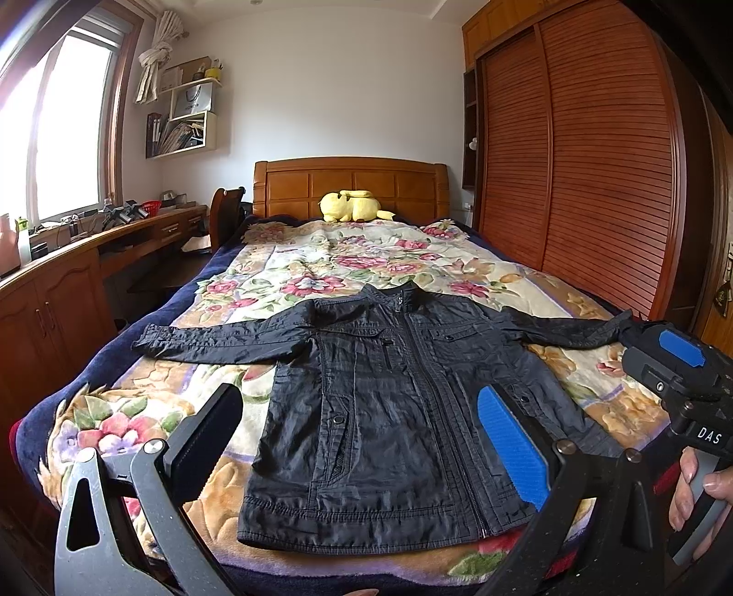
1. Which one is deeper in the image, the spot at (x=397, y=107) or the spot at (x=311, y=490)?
The spot at (x=397, y=107)
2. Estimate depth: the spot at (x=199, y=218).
Around 172.3 cm
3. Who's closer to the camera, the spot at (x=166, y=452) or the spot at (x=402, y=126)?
The spot at (x=166, y=452)
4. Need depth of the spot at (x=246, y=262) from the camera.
Around 110.9 cm
